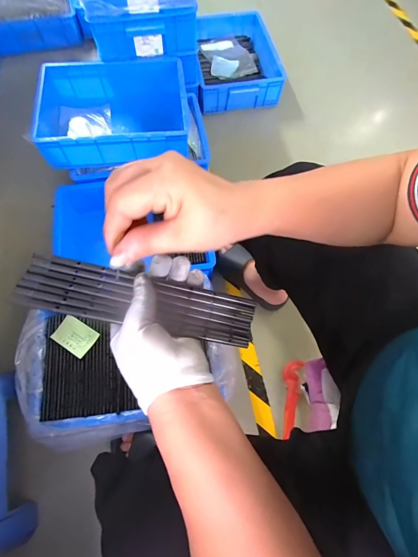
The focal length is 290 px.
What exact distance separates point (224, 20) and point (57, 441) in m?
1.567

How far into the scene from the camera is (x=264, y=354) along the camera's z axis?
760 mm

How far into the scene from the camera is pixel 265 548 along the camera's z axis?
0.196 m

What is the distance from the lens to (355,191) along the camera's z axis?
0.300m

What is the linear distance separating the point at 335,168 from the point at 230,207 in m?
0.152

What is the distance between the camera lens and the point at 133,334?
238 millimetres

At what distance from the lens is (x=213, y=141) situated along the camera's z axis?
113.8 centimetres

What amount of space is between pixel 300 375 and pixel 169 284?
0.404 m

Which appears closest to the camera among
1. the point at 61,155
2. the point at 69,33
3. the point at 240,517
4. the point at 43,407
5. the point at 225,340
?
the point at 240,517

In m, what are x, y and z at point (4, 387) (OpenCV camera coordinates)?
(-0.443, 0.235, 0.626)

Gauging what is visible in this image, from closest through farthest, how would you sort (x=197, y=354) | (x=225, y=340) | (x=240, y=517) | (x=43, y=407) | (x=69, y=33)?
(x=240, y=517), (x=197, y=354), (x=225, y=340), (x=43, y=407), (x=69, y=33)

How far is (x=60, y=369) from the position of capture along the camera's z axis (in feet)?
2.053

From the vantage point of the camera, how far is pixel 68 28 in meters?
1.170

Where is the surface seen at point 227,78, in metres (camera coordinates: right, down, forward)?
(0.068, -0.751, 1.088)

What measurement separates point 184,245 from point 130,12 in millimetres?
915

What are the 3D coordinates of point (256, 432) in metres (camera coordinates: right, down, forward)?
(0.111, 0.359, 0.675)

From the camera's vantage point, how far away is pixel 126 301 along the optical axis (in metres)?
0.279

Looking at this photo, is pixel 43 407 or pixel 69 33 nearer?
pixel 43 407

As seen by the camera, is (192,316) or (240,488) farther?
(192,316)

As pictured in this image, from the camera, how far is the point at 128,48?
0.867 m

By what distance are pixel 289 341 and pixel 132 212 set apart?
2.212 feet

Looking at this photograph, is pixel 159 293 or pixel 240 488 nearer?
pixel 240 488

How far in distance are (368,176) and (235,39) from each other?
4.331 feet
